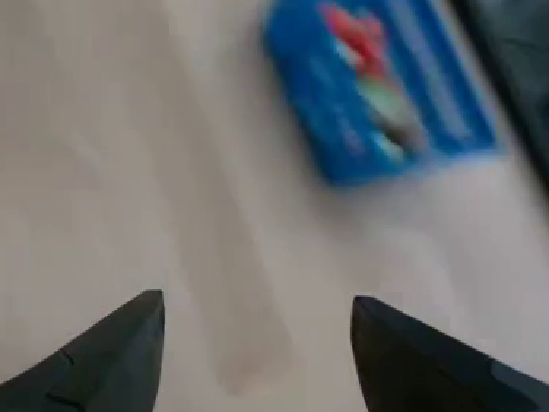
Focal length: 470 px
Looking at this photo, what's the depth of the point at (121, 79)? A rough figure will do. Reply in plain English.
Relative to the camera, the point at (121, 79) sits at a depth of 26 centimeters.
Camera-to-point at (389, 403) range? A rough figure will do. Reply in plain English.
From where the picture was taken, the point at (389, 403) is about 9 centimeters away.
the depth at the point at (12, 103)? A rough figure will do. Reply in plain English.
The camera is separated from the point at (12, 103) by 22 centimeters.
Less than 66 centimeters between the lens and the point at (269, 116)?
yes
